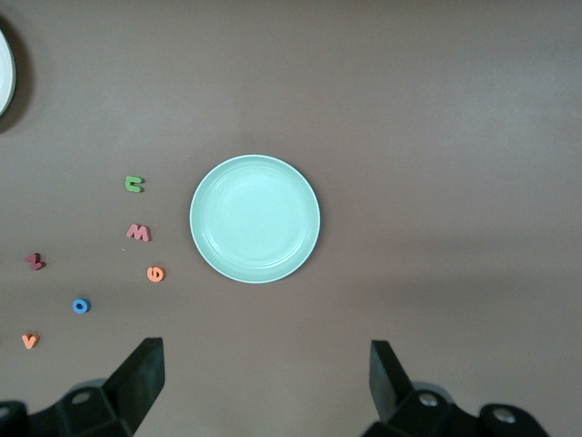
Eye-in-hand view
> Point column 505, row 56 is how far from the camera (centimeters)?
51.2
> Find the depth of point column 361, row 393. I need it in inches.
23.8
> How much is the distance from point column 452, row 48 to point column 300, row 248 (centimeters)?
37.2
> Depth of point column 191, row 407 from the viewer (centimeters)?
61.8
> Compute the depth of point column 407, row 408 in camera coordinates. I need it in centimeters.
10.2
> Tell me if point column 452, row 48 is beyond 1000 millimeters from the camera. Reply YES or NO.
NO
